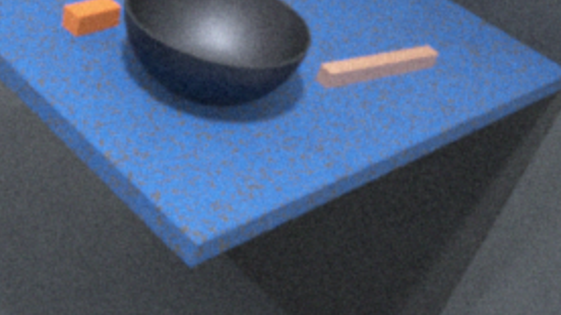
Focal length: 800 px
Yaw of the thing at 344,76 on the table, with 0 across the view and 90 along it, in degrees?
39
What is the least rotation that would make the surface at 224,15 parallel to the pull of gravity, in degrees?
28
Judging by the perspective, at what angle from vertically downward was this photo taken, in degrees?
56
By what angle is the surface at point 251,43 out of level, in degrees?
52
